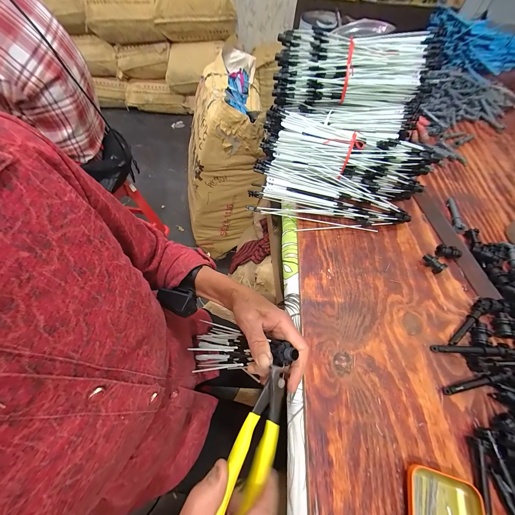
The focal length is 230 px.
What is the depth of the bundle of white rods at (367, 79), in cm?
50.5
